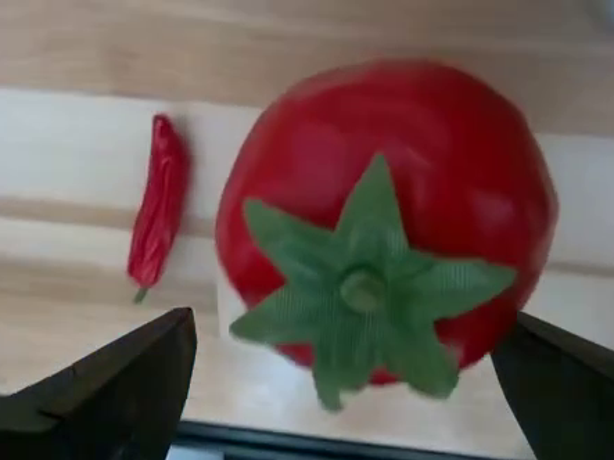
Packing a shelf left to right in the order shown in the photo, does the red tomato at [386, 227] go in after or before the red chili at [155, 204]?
after
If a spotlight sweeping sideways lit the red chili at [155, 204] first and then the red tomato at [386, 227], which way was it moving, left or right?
right
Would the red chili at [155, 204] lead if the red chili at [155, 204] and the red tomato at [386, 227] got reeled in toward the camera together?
no
